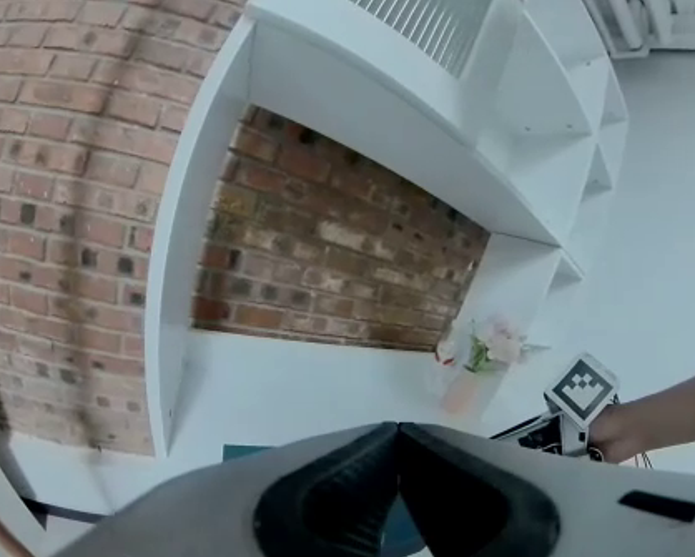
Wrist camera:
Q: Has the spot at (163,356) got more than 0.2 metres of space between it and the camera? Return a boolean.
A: True
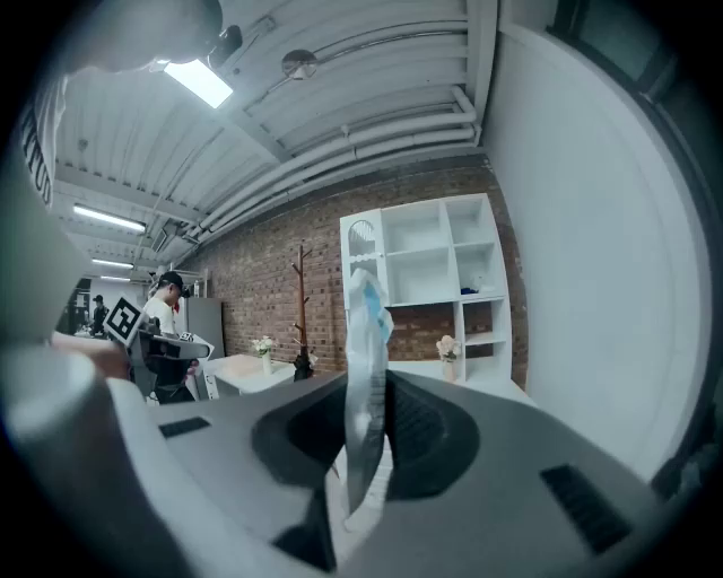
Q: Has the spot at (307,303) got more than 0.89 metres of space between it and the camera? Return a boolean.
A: True
